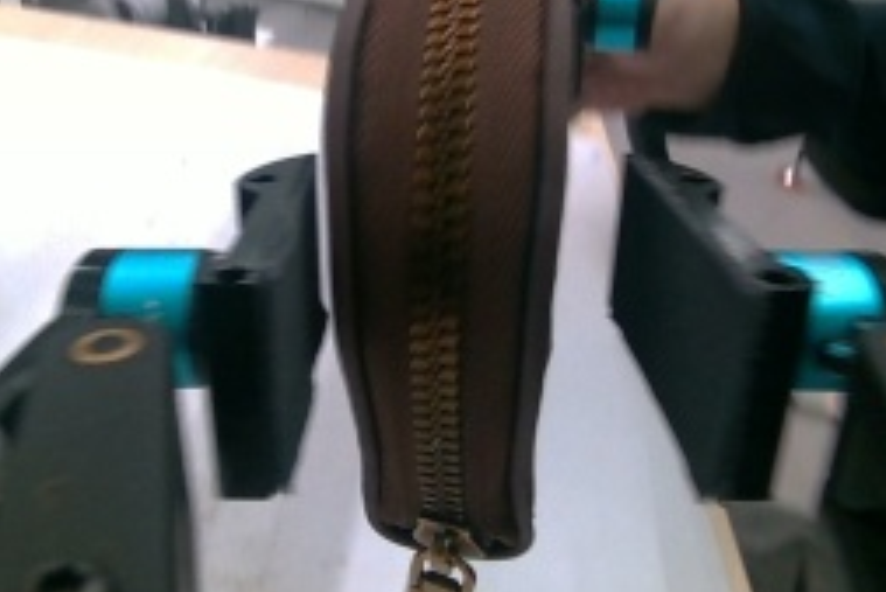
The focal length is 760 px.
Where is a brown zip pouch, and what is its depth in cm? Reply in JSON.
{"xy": [457, 40], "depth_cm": 8.4}
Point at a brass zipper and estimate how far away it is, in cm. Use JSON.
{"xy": [443, 194], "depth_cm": 8.4}
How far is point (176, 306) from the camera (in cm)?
8.4
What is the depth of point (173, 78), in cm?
49.8
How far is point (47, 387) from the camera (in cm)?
6.6
